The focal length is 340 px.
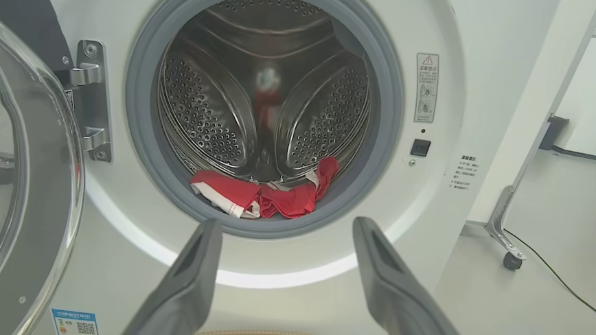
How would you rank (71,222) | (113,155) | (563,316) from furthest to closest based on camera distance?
(563,316) → (113,155) → (71,222)

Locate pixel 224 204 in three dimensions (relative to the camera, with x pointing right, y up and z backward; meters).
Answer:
(-0.098, -0.049, -0.444)

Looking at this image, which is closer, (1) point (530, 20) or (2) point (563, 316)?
(1) point (530, 20)

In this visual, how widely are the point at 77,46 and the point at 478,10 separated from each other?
0.41 metres

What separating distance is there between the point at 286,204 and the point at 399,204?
0.489 ft

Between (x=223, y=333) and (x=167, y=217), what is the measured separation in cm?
19.8

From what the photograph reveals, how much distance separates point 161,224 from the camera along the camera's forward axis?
0.43 meters

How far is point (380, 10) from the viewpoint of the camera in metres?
0.34

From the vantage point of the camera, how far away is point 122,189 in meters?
0.40

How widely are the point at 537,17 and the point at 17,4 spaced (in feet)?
1.57

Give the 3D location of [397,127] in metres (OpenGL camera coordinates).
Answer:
(0.118, 0.047, -0.402)

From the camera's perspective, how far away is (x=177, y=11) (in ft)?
1.09

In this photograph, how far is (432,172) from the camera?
0.42m

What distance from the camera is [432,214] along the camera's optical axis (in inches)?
17.55

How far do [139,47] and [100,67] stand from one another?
49 millimetres

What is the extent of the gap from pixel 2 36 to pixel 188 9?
0.18 metres

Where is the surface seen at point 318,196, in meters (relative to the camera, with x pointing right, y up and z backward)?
(0.029, -0.041, -0.472)

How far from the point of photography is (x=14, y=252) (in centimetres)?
26.0

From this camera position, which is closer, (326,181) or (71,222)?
(71,222)

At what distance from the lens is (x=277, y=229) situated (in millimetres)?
451

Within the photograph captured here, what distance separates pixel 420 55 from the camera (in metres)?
0.36

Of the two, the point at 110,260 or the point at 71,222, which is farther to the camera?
the point at 110,260

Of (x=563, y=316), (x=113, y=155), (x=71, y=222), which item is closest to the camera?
(x=71, y=222)
